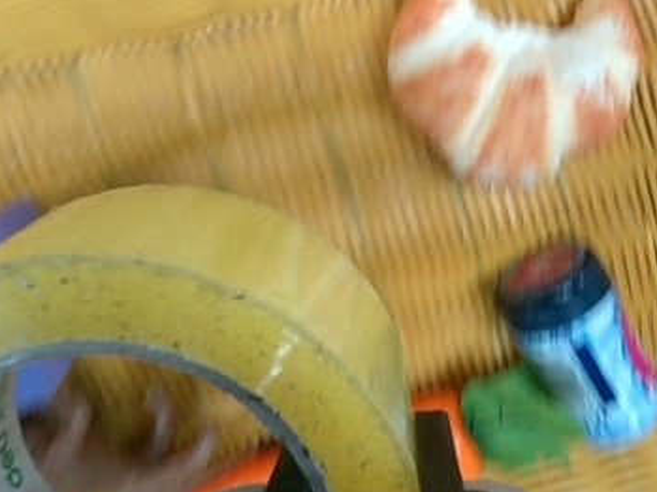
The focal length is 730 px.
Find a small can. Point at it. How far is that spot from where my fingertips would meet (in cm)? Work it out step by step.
Where the fingertips would meet: at (374, 447), depth ≈ 16.4 cm
Small can: at (558, 296), depth ≈ 29.2 cm
Ahead = object depth − fingertip depth = 29.2 − 16.4 = 12.8 cm
Right of the fingertips ≈ 6.5 cm
Down from the fingertips ≈ -1.4 cm
Total distance = √(ahead² + right² + down²) = √(12.8² + 6.5² + (-1.4)²) = 14.4 cm
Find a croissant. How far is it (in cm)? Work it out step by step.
Location: (512, 98)
Edges: (389, 54), (630, 99)
Size in pixels = √((630 − 389)² + (99 − 54)²) = 245 px
True size ≈ 9.2 cm
Distance = focal length × true size / size in pixels = 730 × 9.2 / 245 = 27.4 cm
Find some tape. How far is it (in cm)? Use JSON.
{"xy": [198, 281], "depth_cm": 11.7}
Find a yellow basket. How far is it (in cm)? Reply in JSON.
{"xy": [198, 38], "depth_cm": 29.1}
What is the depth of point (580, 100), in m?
0.269
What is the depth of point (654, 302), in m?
0.343
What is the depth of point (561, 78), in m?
0.268
